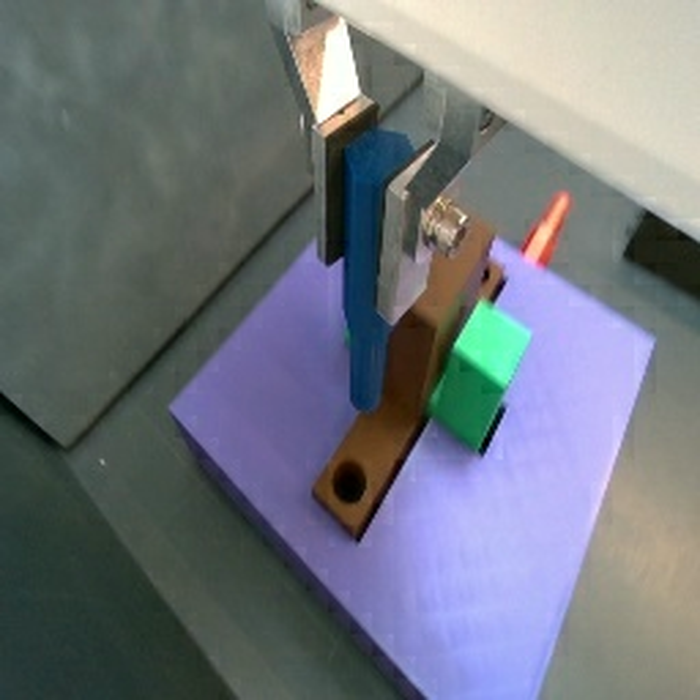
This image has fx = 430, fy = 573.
Does the right half of the photo contain less or more of the lavender slab seen at (463, 581) than the left half?
[1] less
[2] more
Answer: [2]
Which side of the photo, top or bottom, should a crop start from so that the green block seen at (488, 354) disappears before the lavender slab seen at (463, 581)?
[1] top
[2] bottom
Answer: [1]
